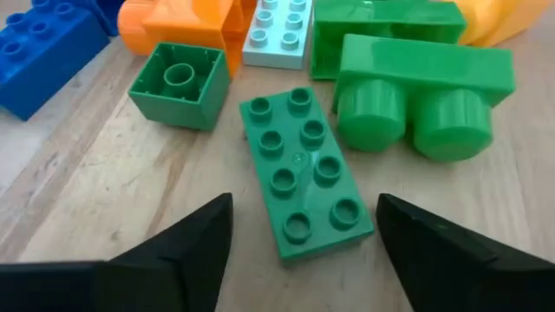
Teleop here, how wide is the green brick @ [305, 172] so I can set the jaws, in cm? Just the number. 3.1
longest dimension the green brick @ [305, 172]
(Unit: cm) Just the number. 6.3
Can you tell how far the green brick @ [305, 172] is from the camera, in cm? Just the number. 10.2
